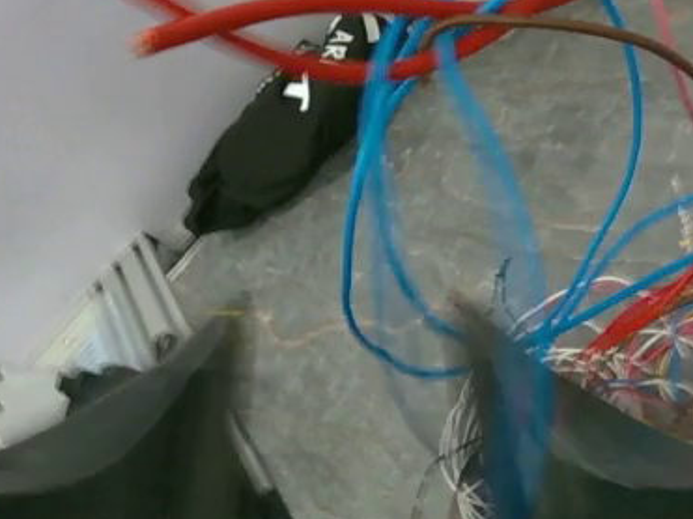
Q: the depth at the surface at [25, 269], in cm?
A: About 75.2 cm from the camera.
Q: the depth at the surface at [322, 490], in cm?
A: About 50.1 cm from the camera.
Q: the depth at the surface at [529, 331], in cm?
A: About 45.7 cm from the camera.
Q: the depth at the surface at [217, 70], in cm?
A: About 73.1 cm from the camera.
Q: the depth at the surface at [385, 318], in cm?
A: About 53.6 cm from the camera.
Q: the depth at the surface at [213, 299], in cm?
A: About 66.7 cm from the camera.
